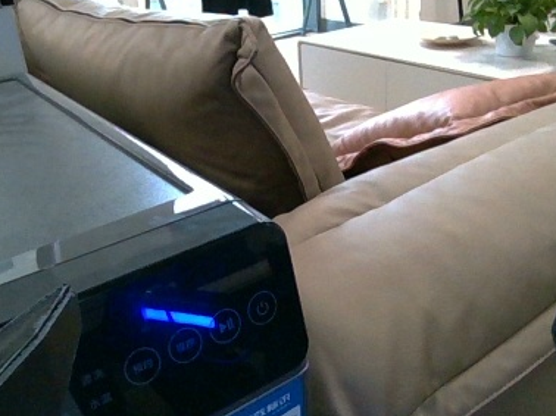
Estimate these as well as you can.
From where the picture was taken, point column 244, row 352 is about 307 millimetres away.
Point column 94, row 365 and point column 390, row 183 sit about 464 millimetres from each other.
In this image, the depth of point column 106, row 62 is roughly 806 millimetres.
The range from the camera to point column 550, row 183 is 613 millimetres.
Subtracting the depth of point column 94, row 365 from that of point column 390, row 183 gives 404 millimetres.
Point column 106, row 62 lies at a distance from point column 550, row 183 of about 582 millimetres.
